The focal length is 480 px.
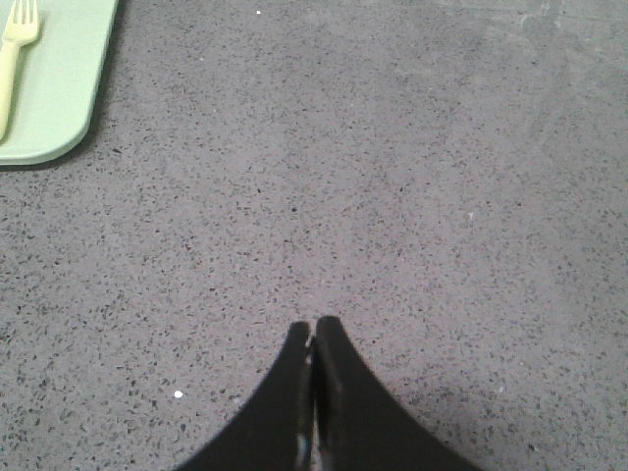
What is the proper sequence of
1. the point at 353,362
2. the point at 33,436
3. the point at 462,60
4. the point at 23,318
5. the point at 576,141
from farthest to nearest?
the point at 462,60 → the point at 576,141 → the point at 23,318 → the point at 33,436 → the point at 353,362

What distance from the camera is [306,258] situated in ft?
0.928

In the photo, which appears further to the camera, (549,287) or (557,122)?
(557,122)

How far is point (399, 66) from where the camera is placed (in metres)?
0.400

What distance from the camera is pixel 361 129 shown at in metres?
0.352

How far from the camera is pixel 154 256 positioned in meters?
0.276

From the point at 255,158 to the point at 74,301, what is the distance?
5.55 inches

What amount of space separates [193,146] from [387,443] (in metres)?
0.290

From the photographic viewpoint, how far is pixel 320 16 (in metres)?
0.436

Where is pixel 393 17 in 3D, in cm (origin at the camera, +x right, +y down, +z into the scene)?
(7.5, -18.8, 44.3)

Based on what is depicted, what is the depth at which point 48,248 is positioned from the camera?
275 mm

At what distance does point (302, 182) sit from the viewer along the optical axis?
1.042ft

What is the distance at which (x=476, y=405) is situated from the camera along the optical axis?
0.787 ft

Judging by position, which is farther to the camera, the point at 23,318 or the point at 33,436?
the point at 23,318

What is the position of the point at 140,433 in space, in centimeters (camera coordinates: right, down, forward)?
(-7.7, 9.5, 22.1)

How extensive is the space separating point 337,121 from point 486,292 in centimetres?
16.0

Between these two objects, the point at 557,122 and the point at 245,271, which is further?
the point at 557,122

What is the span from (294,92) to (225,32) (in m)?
0.094

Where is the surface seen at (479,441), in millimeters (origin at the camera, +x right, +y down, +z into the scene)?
(79, 103, 230)

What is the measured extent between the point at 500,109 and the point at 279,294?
235 millimetres

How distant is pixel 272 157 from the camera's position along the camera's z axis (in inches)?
12.94

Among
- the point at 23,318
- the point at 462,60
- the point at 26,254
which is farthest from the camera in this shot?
the point at 462,60

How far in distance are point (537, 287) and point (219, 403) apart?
0.189 metres
